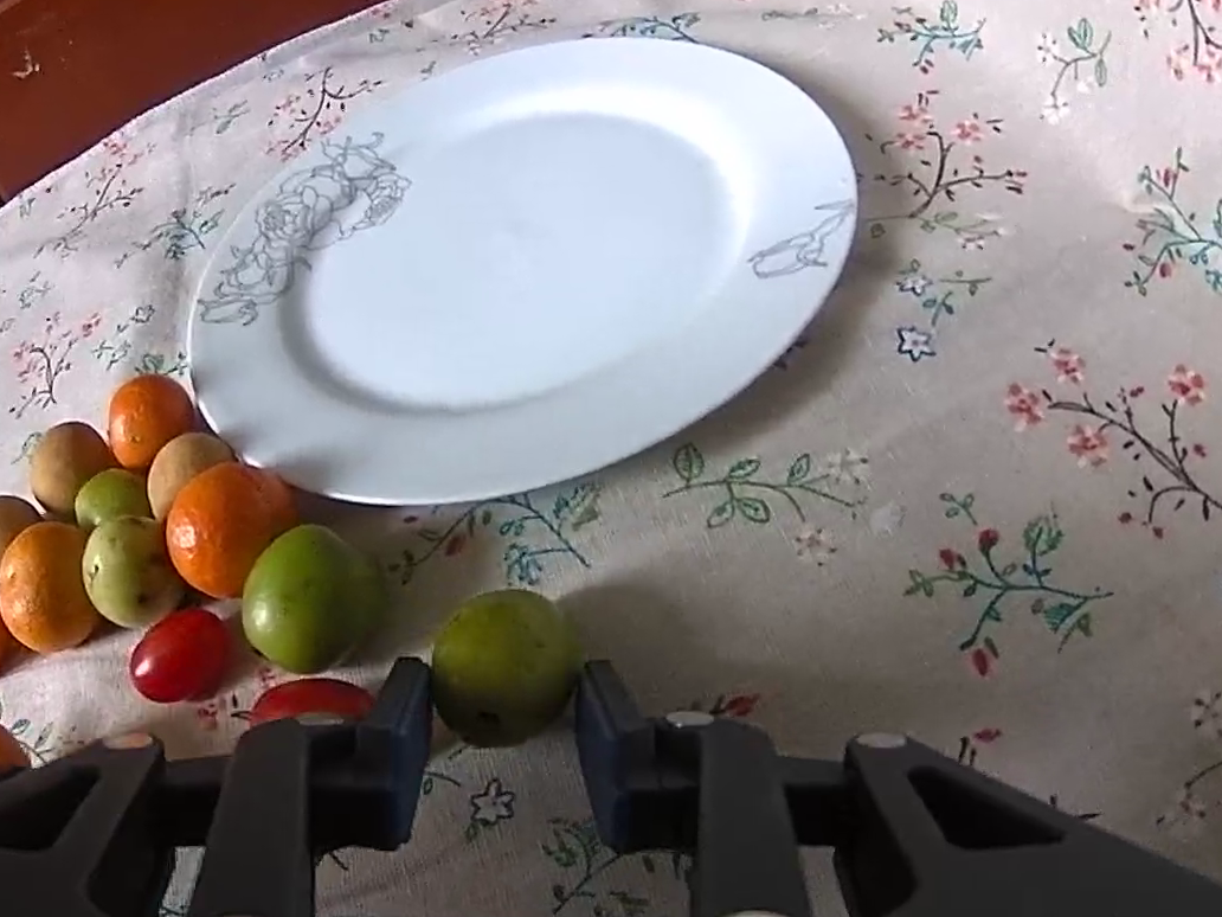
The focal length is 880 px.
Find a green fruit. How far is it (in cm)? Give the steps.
Location: (505, 662)
Edges: (507, 590), (507, 744)
Size in the image = 744 - 590 = 154 px
True size ≈ 2.6 cm
Distance = focal length · true size / size in the image = 880 · 2.6 / 154 = 14.9 cm
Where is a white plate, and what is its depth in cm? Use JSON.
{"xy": [544, 256], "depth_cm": 25.3}
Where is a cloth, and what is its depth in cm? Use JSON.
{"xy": [1089, 502], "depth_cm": 15.8}
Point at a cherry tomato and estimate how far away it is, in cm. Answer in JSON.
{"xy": [182, 658], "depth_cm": 19.7}
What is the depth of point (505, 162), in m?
0.288
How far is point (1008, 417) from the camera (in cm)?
17.7
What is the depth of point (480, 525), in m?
0.207
